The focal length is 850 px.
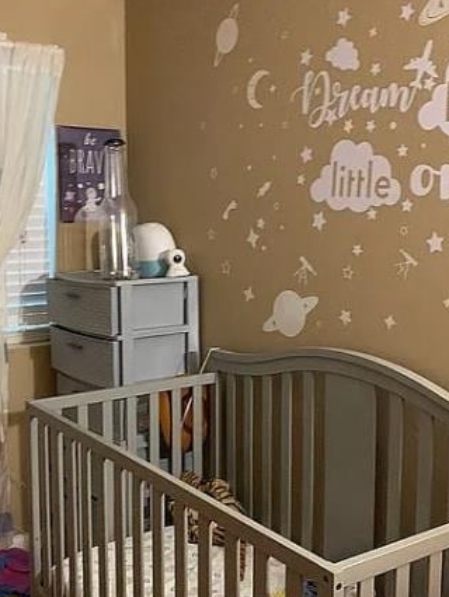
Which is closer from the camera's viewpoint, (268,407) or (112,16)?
(268,407)

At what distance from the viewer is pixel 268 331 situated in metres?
2.79

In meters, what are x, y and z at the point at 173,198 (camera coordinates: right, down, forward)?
(-0.19, -0.38, 3.18)

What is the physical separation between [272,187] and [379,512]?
1.06m

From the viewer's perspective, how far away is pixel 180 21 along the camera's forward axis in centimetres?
309

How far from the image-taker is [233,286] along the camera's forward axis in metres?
2.93

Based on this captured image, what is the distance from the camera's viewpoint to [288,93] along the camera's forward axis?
267cm

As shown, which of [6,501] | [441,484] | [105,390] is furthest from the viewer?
[6,501]

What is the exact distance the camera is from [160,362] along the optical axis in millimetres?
2996

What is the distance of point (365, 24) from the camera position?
240cm

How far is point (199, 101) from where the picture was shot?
9.96 feet

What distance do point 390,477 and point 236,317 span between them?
32.8 inches

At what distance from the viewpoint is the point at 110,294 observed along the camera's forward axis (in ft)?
9.37

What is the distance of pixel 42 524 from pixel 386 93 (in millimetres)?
1587

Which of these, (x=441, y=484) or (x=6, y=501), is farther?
(x=6, y=501)

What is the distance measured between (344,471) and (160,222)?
1.27 meters

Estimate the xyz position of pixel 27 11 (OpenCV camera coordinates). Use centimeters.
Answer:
(-73, -107, 313)

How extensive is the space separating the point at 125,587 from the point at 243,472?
798 mm

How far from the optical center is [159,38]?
320 centimetres

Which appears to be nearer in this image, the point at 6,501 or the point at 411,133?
the point at 411,133

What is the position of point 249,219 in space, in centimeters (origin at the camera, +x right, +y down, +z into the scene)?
(8, -26, 285)

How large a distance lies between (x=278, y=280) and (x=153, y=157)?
84 centimetres

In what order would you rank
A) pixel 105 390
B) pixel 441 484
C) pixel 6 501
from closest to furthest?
pixel 441 484 → pixel 105 390 → pixel 6 501
